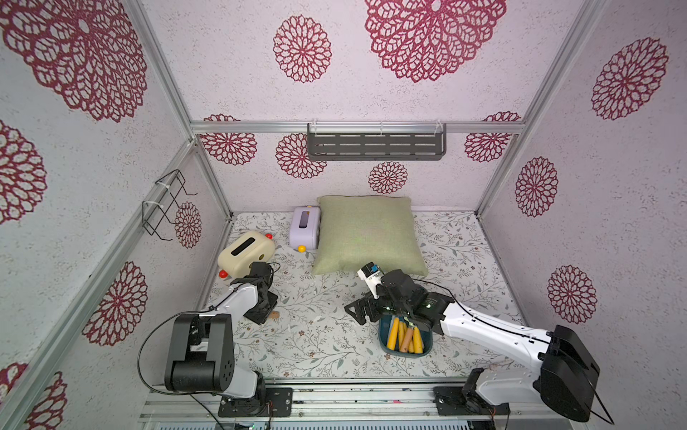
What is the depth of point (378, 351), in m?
0.850
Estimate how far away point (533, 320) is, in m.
0.959
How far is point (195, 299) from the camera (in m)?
1.021
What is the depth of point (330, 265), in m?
0.950
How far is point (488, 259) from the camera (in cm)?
108.3
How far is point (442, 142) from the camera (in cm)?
94.6
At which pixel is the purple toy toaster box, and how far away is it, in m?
(306, 223), 1.061 m
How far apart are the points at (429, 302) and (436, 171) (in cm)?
71.5
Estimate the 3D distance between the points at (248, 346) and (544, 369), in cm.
77.6
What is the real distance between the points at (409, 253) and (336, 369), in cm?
46.3
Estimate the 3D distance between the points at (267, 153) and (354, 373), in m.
0.850
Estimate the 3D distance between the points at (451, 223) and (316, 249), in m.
0.632
